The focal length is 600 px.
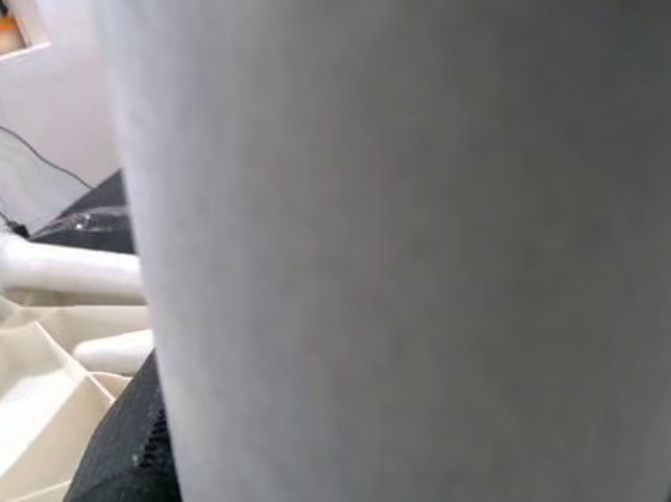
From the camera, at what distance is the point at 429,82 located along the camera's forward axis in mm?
39

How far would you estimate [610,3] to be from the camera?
0.121ft

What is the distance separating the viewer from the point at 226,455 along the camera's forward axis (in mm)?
57

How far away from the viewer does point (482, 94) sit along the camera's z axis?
3.9 cm

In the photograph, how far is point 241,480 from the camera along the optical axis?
0.189ft

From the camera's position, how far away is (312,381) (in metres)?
0.050

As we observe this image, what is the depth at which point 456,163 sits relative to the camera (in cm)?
4.1

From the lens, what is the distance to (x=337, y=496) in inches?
2.14

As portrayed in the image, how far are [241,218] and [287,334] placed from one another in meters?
0.010

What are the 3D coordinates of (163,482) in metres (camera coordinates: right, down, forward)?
(-0.019, 0.026, 0.065)

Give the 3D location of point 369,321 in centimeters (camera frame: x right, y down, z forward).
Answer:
(0.3, 0.5, 4.6)

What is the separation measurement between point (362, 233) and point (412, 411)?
1.7cm

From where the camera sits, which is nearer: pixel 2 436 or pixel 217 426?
pixel 217 426

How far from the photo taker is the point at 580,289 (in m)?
0.046

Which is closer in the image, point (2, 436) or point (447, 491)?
point (447, 491)

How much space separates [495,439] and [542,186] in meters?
0.023

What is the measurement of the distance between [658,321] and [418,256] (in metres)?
0.021

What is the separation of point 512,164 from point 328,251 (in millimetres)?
14

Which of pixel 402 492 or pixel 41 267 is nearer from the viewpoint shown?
pixel 402 492

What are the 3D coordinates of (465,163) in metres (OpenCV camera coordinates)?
(0.009, -0.006, 0.041)
